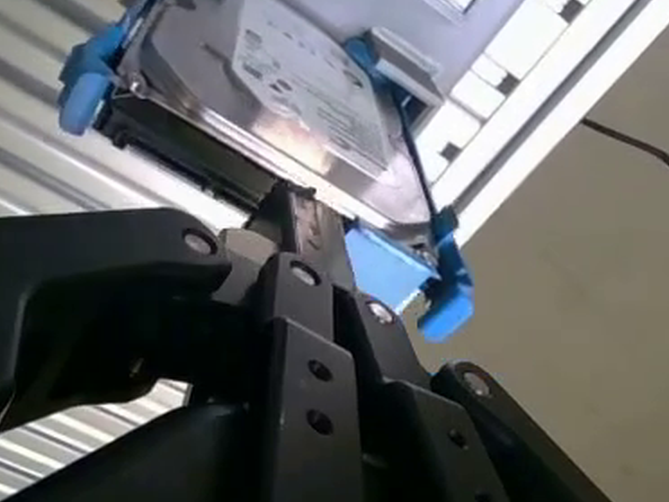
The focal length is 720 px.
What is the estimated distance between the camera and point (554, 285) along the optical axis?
152.1 centimetres

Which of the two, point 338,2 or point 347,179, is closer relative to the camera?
point 347,179

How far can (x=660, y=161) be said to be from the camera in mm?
1388

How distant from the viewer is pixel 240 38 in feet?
0.674

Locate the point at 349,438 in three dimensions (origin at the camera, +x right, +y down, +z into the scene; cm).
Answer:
(0.2, 2.2, 8.5)

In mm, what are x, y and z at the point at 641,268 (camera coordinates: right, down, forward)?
(628, 37, 1523)

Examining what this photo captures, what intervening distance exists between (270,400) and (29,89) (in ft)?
0.902

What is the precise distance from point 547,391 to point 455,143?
1.472m

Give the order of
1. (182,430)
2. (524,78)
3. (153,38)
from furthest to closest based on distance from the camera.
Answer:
(524,78), (153,38), (182,430)

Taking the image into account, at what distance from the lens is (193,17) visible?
0.639 ft

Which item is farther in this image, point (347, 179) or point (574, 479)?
point (347, 179)

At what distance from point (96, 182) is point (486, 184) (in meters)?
0.189

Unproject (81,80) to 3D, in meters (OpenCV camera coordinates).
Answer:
(-0.053, -0.036, 0.146)

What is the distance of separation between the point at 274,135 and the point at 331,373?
91 millimetres

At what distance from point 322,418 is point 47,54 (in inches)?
10.67

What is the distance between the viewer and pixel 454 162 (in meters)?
0.349

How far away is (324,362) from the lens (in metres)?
0.097

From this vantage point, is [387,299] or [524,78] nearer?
[387,299]

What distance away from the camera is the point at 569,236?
1.456 metres

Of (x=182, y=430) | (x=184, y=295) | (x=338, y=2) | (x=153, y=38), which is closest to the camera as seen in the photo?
(x=182, y=430)

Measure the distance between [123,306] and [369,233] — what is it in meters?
0.091

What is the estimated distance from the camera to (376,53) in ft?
0.942

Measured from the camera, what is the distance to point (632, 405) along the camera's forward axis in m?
1.750
